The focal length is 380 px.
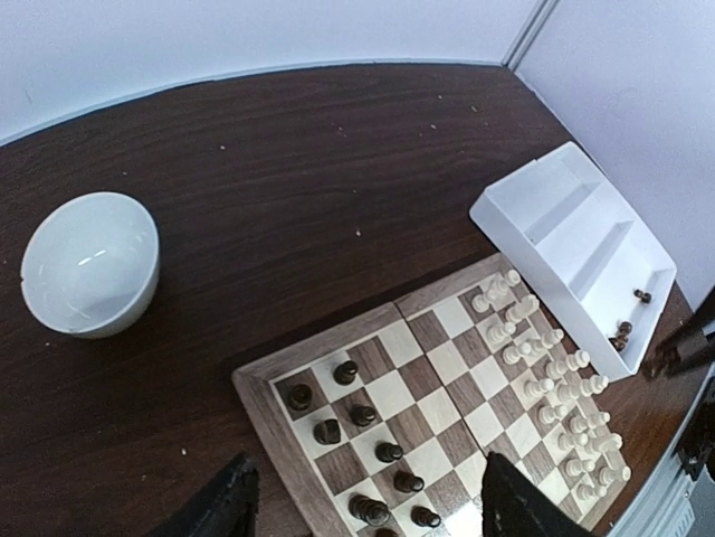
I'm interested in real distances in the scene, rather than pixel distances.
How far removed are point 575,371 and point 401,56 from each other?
553 mm

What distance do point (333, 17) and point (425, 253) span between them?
375 millimetres

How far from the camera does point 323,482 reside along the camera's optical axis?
234mm

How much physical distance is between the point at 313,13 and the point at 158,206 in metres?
0.34

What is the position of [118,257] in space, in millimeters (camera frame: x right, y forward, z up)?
(-208, 267, 18)

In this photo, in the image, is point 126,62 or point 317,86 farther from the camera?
point 317,86

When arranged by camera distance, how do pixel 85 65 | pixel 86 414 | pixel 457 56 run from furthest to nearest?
1. pixel 457 56
2. pixel 85 65
3. pixel 86 414

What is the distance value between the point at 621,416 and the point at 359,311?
0.33 m

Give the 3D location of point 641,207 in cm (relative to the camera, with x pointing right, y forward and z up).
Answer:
(52.8, 58.4, 13.8)

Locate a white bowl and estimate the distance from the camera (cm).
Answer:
(89, 263), 25.7 cm

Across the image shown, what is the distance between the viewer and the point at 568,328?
0.38 metres

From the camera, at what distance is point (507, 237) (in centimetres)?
39.0

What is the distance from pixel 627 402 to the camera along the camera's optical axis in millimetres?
363

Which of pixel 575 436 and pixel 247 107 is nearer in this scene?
pixel 575 436

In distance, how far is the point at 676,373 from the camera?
6.83 inches

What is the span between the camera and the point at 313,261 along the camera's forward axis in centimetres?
34.0

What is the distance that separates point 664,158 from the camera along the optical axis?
0.51m

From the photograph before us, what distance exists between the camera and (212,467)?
23.9 centimetres
